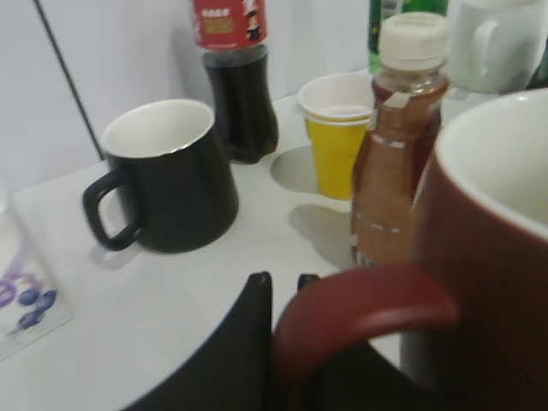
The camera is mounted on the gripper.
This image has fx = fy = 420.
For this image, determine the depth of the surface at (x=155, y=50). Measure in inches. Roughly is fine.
approx. 17 inches
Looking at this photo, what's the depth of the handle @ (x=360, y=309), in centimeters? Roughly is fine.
approx. 7 centimeters
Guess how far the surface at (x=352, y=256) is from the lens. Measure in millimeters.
approx. 298 millimeters
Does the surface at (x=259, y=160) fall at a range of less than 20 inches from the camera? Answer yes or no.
yes
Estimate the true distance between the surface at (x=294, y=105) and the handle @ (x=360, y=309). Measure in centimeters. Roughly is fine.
approx. 44 centimeters
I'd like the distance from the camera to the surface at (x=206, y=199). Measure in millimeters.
approx. 306 millimeters
